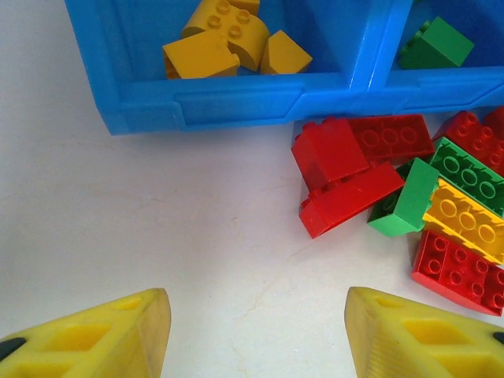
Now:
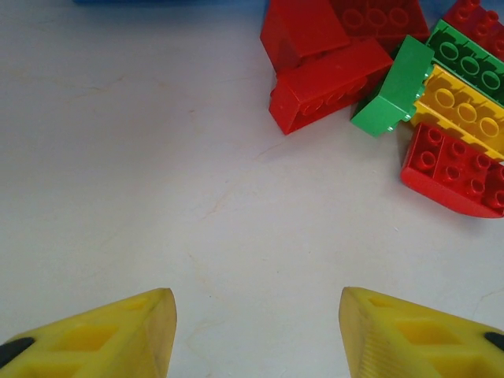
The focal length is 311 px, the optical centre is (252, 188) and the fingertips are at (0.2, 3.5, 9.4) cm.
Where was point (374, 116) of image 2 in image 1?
[389, 224]
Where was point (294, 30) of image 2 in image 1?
[324, 158]
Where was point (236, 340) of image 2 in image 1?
out of view
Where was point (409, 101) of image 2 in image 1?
[419, 217]
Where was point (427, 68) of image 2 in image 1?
[433, 186]
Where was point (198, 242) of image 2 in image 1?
[240, 337]
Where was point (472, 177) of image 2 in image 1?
[472, 281]
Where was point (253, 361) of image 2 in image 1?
out of view
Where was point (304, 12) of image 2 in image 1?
[331, 141]
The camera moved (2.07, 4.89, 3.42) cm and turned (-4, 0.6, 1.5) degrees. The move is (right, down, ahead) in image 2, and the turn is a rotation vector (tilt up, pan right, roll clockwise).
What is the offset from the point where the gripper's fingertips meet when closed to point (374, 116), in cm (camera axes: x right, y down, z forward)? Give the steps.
Same point in image 1: (389, 224)
Lens distortion: small
Without the rotation = (389, 224) rotated by (4, -0.6, -1.5) degrees = (385, 199)
Disparity in y = 199 − 116 = 83 px
Pixels from centre = 199 − 188 = 11 px
Depth = (focal length × move down − pixels from centre × move ahead) / disparity = (311 × 4.89 − 11 × 3.42) / 83 = (1520.79 − 37.62) / 83 = 1483.17 / 83 = 17.9 cm
Right of the camera = (x − centre x) × depth / focal length = (374 − 252) × 17.9 / 311 = 7.0 cm
Down from the camera = (y − centre y) × depth / focal length = (116 − 188) × 17.9 / 311 = -4.1 cm
Offset = (right, down, depth) − fingertips = (7.0, -4.1, 17.9) − (0.2, 3.5, 9.4) = (6.8, -7.6, 8.5) cm
Between the fingers? no
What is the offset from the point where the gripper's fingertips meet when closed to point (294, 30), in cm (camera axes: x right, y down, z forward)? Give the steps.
Same point in image 1: (324, 158)
Lens distortion: small
Without the rotation = (324, 158) rotated by (4, -0.6, -1.5) degrees = (320, 134)
Disparity in y = 134 − 30 = 104 px
Pixels from centre = 134 − 188 = -54 px
Depth = (focal length × move down − pixels from centre × move ahead) / disparity = (311 × 4.89 − (-54) × 3.42) / 104 = (1520.79 − (-184.68)) / 104 = 1705.47 / 104 = 16.4 cm
Right of the camera = (x − centre x) × depth / focal length = (294 − 252) × 16.4 / 311 = 2.2 cm
Down from the camera = (y − centre y) × depth / focal length = (30 − 188) × 16.4 / 311 = -8.3 cm
Offset = (right, down, depth) − fingertips = (2.2, -8.3, 16.4) − (0.2, 3.5, 9.4) = (2.0, -11.8, 7.0) cm
Between the fingers? no
